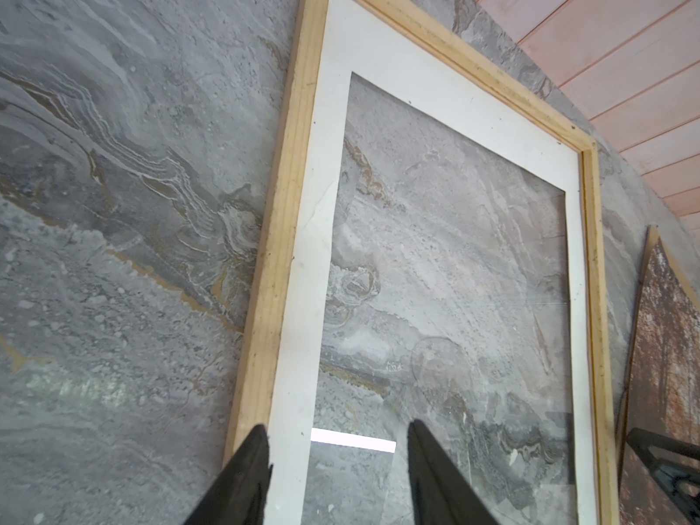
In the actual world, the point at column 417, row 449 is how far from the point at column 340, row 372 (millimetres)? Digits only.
97
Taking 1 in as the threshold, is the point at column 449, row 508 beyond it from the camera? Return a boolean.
true
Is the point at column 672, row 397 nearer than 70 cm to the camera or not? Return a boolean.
true
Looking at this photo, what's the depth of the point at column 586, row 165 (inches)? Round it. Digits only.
13
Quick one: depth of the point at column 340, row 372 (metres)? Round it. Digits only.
0.17
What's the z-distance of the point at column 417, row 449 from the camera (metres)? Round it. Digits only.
0.08
